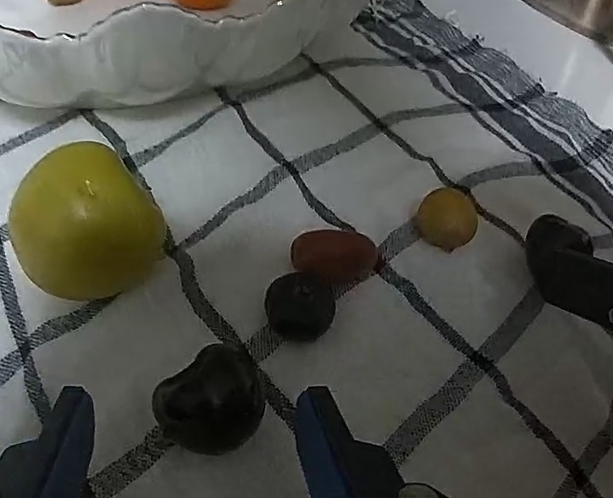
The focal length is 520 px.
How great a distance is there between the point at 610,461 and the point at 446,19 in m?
0.307

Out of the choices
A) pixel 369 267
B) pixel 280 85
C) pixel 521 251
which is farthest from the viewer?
pixel 280 85

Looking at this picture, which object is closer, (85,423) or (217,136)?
(85,423)

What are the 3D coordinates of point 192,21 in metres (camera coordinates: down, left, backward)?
(-0.077, 0.035, -0.161)

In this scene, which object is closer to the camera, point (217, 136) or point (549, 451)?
point (549, 451)

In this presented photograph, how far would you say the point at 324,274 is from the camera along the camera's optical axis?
0.563 feet

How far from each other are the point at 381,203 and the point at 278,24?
3.14 inches

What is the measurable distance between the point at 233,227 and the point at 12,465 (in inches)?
4.89

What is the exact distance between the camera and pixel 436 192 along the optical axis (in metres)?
0.191

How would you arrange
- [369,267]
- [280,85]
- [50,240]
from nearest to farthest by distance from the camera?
[50,240] → [369,267] → [280,85]

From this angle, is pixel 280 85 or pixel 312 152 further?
pixel 280 85

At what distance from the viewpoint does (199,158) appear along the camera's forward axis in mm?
209

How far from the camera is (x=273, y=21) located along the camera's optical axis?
181 millimetres

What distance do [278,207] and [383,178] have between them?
5.0cm

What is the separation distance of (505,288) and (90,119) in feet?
0.631

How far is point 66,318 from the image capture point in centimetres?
15.2

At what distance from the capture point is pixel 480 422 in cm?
15.1

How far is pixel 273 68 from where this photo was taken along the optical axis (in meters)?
0.220

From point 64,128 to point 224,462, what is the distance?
16.6 cm

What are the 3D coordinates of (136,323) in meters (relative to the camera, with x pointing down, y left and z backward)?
(0.023, 0.052, -0.155)

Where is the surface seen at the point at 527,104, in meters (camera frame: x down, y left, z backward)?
(-0.084, -0.135, -0.284)

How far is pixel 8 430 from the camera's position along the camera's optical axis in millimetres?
124

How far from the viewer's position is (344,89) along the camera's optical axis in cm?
26.1
